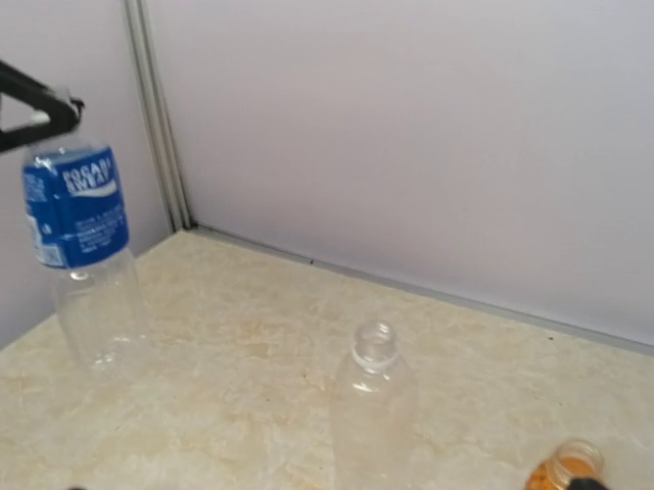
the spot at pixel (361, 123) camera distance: 677 millimetres
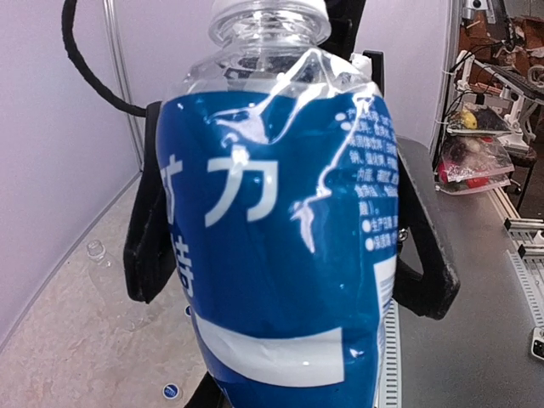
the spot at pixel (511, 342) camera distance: 426 millimetres
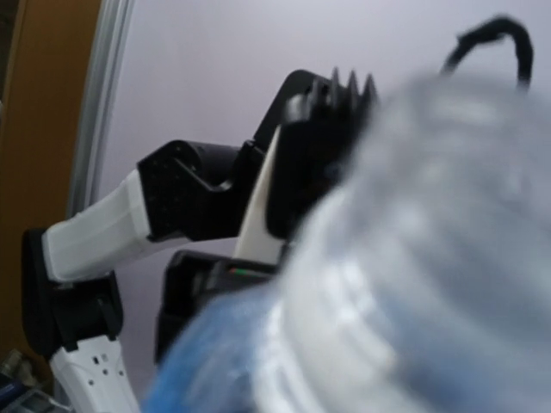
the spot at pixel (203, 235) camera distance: 280 millimetres
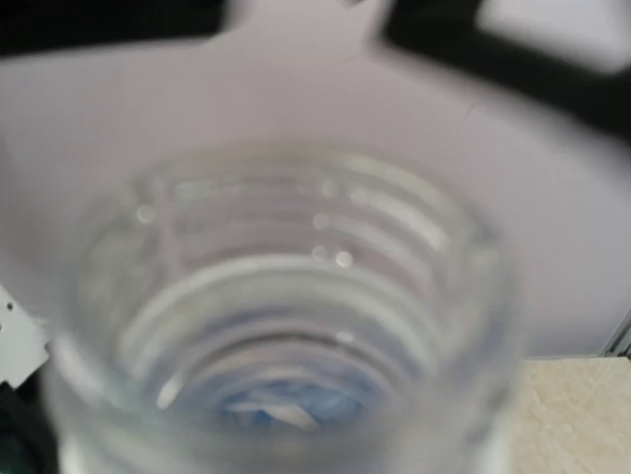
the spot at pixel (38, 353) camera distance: 301 millimetres
